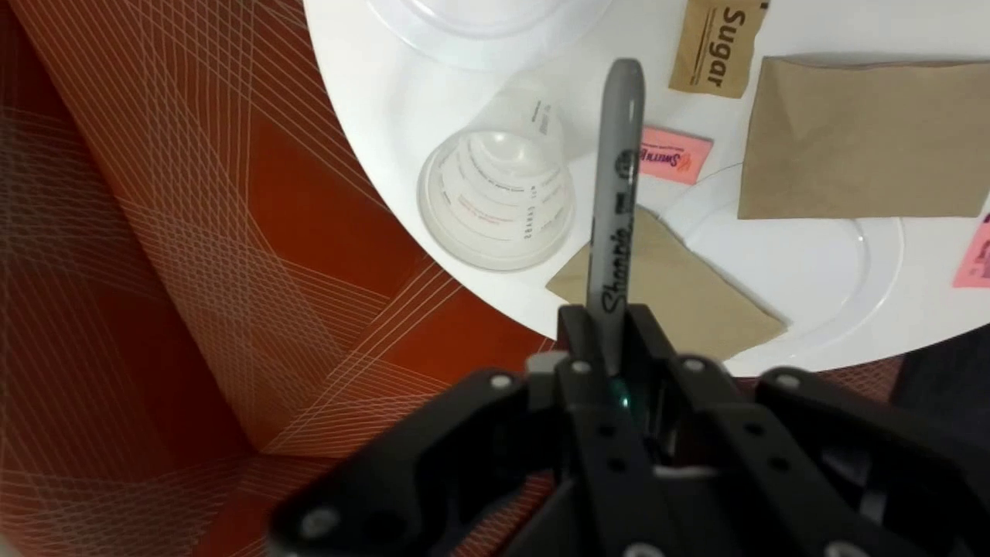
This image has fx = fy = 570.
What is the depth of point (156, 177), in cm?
85.7
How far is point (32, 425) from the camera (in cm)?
77.7
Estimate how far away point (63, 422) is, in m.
0.818
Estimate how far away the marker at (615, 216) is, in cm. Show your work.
True size ~ 1.0 cm
Opposite edges: (593, 215), (632, 218)
Size in the image = sqrt((632 - 593)**2 + (218 - 215)**2) = 39 px
Depth = focal length * true size / size in the image = 570 * 1.0 / 39 = 14.6 cm
